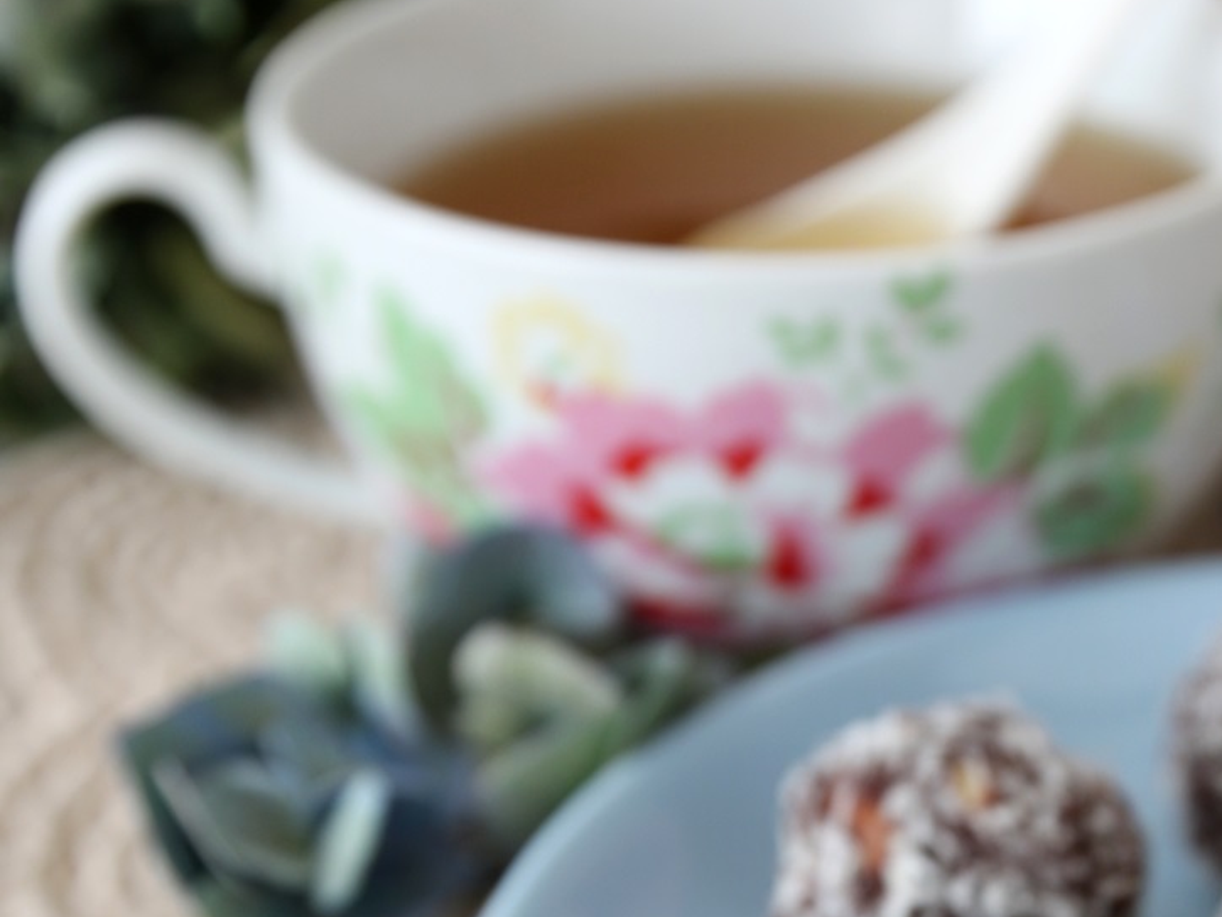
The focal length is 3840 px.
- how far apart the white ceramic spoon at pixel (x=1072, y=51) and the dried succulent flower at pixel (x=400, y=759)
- The real-world distance between the white ceramic spoon at pixel (x=1072, y=51) and the dried succulent flower at pixel (x=400, y=759) is approximately 4.0 inches.
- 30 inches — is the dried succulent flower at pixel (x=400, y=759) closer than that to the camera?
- Yes.
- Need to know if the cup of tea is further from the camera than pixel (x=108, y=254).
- No.
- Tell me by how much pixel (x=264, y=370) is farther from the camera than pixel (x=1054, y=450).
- The distance from the camera to pixel (x=264, y=370) minus the distance to pixel (x=1054, y=450) comes out to 3.1 inches.
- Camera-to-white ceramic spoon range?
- The white ceramic spoon sits 15.2 inches from the camera.
